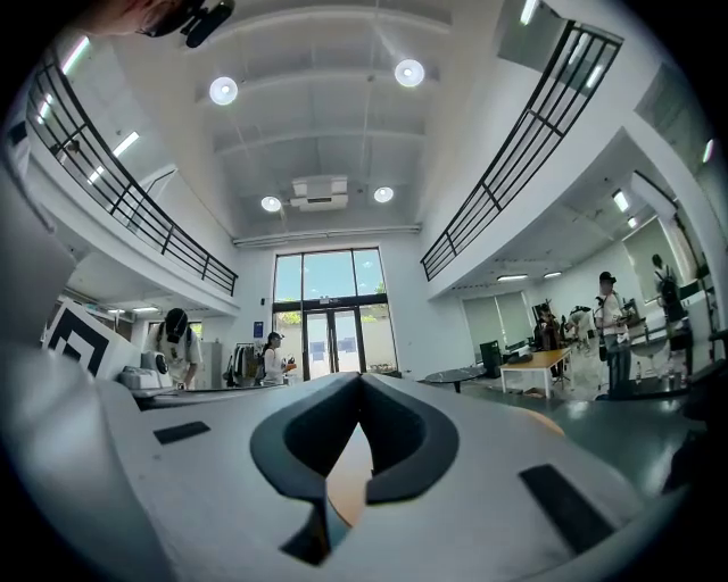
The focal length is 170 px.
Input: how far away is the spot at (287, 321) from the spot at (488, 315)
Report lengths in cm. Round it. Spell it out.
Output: six hundred eight centimetres
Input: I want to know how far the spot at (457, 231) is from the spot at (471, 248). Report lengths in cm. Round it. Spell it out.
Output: seventy-seven centimetres
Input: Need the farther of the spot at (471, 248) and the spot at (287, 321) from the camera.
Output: the spot at (287, 321)
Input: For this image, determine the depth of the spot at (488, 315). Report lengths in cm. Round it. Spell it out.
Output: four hundred sixty-five centimetres
